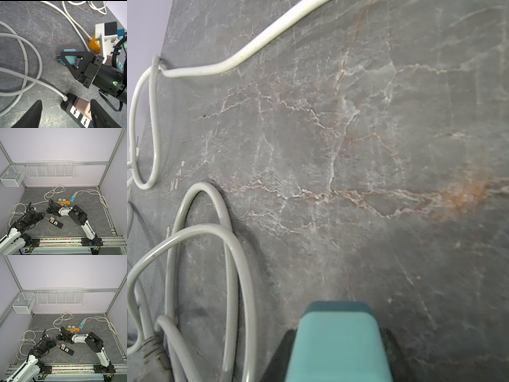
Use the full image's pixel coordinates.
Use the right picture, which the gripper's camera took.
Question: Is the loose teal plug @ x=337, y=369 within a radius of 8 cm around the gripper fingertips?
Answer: Yes.

